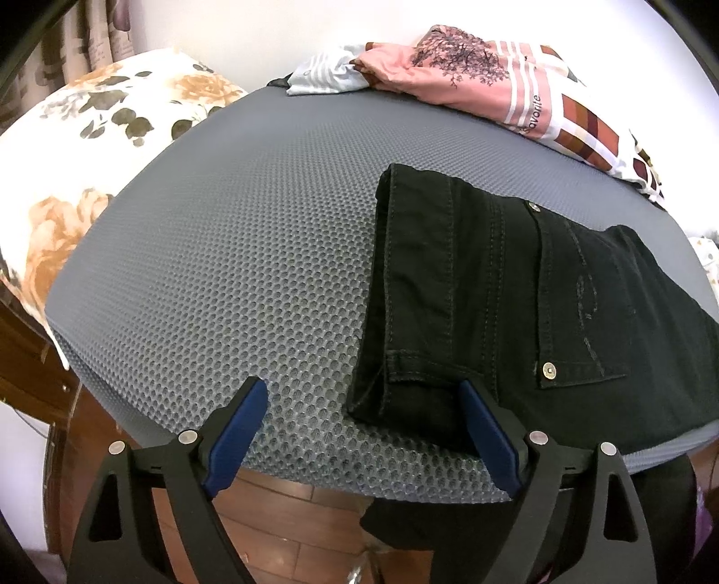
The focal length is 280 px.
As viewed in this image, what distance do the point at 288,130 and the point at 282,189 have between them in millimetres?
142

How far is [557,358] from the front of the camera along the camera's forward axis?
0.123m

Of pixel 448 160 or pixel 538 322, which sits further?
pixel 448 160

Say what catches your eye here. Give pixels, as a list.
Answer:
- floral pillow (90, 148)
- grey mesh mattress (234, 252)

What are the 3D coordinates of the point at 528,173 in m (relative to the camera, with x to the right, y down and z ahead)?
(0.216, -0.168, 0.278)

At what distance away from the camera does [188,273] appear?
0.553 ft

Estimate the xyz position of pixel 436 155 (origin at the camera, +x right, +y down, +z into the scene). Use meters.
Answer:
(0.086, -0.168, 0.271)

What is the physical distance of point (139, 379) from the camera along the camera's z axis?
0.413 ft

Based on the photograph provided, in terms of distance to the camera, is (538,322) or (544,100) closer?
(538,322)

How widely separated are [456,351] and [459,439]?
3.9 centimetres

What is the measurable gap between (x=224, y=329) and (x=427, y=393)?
0.117 meters

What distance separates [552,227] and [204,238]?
257 mm

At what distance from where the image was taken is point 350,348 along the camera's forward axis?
0.147 m

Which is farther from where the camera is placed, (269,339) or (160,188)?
(160,188)

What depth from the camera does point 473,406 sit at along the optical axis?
0.298 feet

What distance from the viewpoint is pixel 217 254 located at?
0.178m

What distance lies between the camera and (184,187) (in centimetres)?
22.6

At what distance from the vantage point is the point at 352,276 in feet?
0.570
